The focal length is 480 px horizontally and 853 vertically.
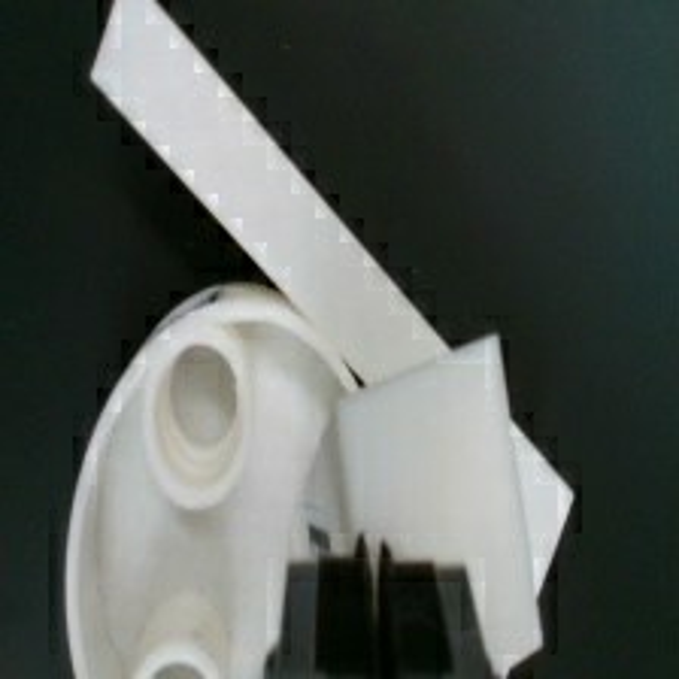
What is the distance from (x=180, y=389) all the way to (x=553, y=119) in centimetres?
14.8

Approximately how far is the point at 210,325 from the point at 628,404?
0.167 m

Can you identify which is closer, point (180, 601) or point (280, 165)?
point (280, 165)

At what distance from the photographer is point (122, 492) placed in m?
0.167

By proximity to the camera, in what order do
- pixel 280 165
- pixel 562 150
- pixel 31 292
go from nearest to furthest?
pixel 280 165
pixel 31 292
pixel 562 150

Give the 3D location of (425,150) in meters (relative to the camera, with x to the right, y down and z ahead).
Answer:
(0.030, -0.038, 0.176)

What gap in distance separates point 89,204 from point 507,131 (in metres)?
0.150

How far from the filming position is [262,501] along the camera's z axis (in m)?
0.174

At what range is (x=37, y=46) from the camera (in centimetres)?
15.7

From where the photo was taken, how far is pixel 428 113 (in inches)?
6.90

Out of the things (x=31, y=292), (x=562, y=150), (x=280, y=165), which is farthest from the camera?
(x=562, y=150)

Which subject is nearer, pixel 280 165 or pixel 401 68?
pixel 280 165

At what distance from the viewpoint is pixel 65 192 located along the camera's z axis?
16.2cm

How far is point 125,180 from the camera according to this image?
164 mm

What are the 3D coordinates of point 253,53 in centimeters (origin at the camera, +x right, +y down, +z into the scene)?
(-3.1, -5.4, 16.5)

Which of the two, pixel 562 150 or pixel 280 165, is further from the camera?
pixel 562 150

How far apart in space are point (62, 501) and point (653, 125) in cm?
23.6

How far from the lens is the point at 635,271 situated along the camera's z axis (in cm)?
19.3

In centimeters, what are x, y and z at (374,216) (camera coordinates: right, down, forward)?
(1.1, -2.4, 17.6)

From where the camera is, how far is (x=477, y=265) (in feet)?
0.601

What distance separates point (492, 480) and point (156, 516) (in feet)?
0.380

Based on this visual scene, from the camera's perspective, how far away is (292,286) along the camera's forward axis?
0.477 feet

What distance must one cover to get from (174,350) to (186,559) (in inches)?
1.94
